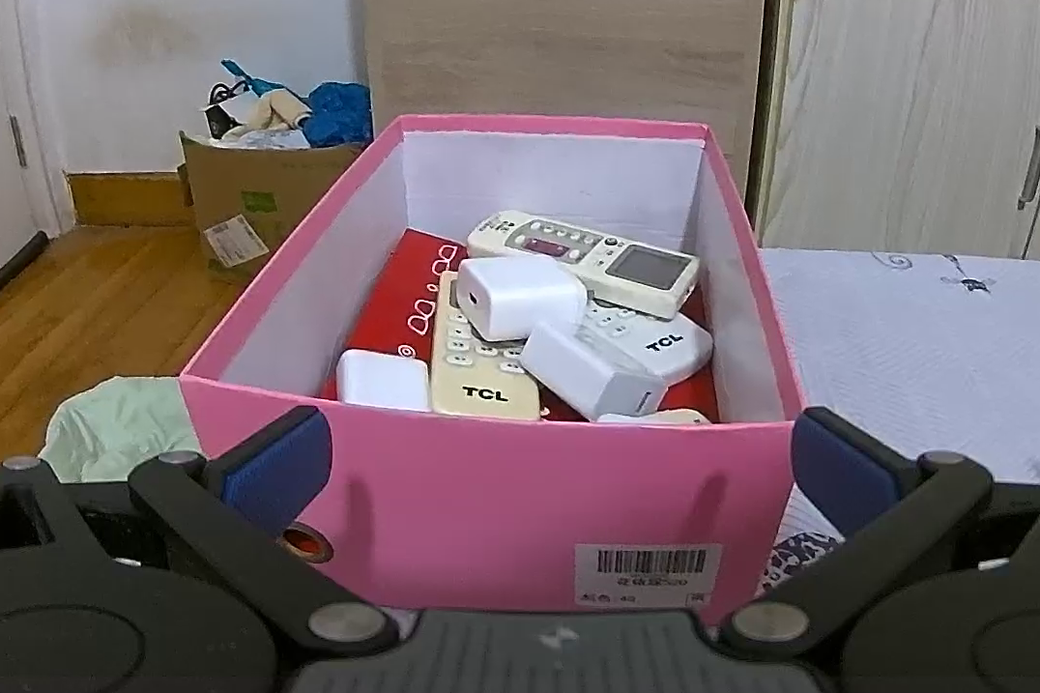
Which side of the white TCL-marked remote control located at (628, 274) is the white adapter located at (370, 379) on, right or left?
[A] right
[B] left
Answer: B
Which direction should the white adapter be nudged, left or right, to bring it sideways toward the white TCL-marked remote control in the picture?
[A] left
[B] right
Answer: B
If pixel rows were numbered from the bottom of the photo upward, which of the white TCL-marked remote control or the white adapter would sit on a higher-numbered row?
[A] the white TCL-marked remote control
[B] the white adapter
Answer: A
